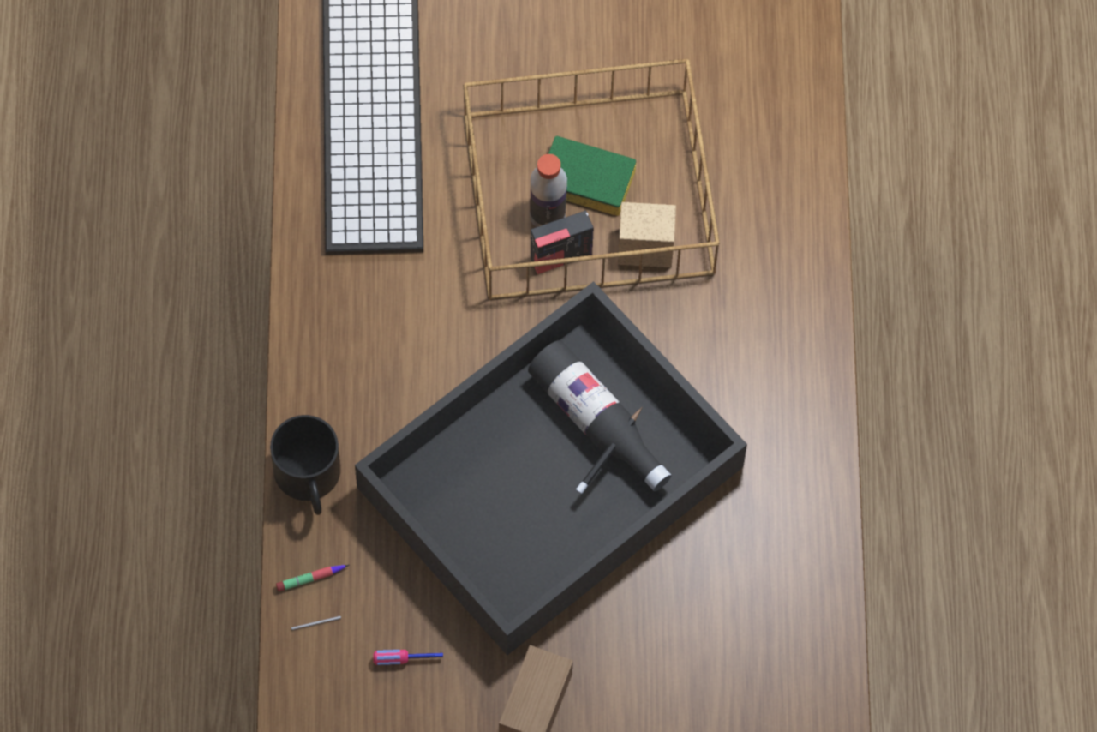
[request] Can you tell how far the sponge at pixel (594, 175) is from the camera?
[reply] From the viewpoint of this photo, the sponge at pixel (594, 175) is 4.89 m away.
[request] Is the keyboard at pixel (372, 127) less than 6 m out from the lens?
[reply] yep
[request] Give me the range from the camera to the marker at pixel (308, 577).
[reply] In this image, the depth of the marker at pixel (308, 577) is roughly 4.68 m.
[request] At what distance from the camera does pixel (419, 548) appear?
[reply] The distance between the lens and pixel (419, 548) is 4.67 m.
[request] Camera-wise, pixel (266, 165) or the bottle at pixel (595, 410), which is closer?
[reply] Out of pixel (266, 165) and the bottle at pixel (595, 410), closest to the camera is the bottle at pixel (595, 410).
